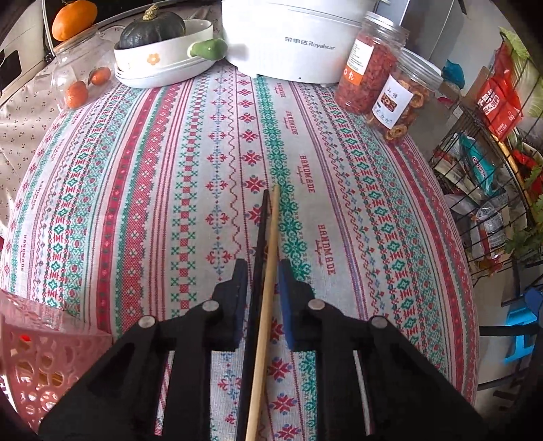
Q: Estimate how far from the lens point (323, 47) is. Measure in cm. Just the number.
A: 19.0
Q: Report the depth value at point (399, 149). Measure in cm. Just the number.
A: 22.6
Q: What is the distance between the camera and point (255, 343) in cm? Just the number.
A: 11.4
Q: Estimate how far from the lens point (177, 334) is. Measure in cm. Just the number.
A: 6.4
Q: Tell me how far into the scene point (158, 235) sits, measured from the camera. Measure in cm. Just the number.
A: 14.3
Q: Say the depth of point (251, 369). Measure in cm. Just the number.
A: 10.5
